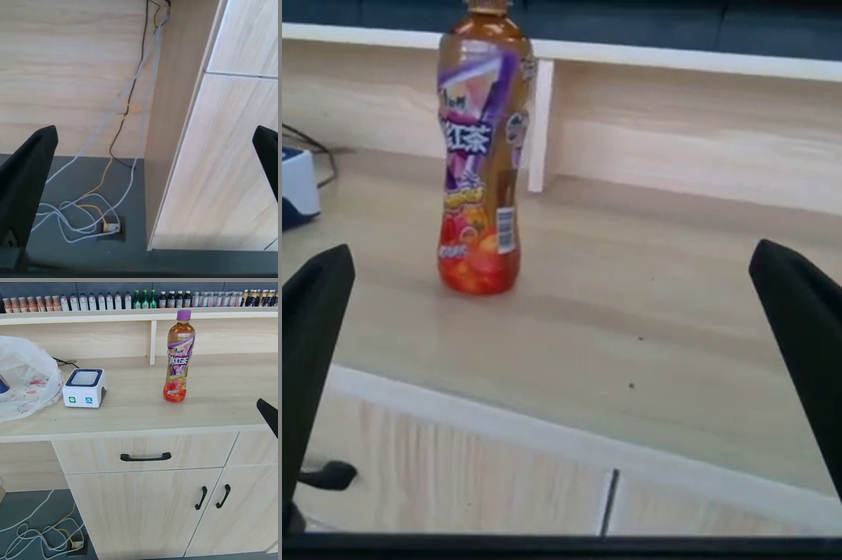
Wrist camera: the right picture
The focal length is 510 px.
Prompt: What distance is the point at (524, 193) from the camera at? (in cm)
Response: Roughly 62.8 cm.

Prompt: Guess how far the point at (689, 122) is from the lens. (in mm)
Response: 642 mm.

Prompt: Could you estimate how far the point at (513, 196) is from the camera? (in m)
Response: Estimated at 0.371 m.

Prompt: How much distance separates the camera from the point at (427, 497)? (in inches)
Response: Maybe 12.7 in.

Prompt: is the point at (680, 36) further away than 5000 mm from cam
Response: no

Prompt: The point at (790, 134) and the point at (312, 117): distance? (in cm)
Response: Around 70.3 cm, point to point.

